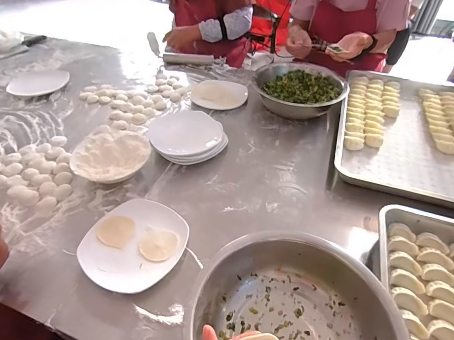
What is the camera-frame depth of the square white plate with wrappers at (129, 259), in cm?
53.8
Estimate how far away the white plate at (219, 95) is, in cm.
93.8
